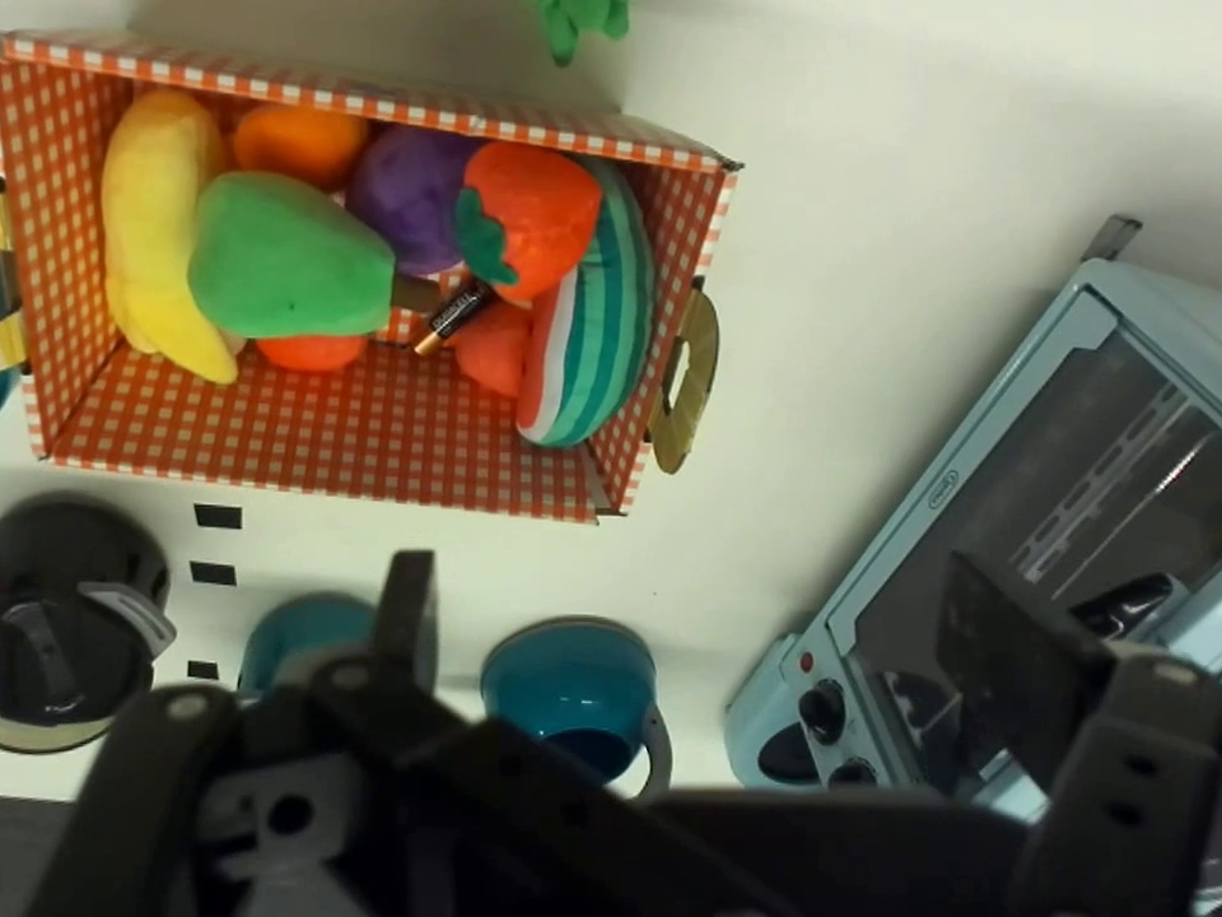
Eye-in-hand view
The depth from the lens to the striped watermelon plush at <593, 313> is 37 cm.
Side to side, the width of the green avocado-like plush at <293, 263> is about 7 cm.
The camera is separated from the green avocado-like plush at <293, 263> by 35 cm.
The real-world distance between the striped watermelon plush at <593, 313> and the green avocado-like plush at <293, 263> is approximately 12 cm.
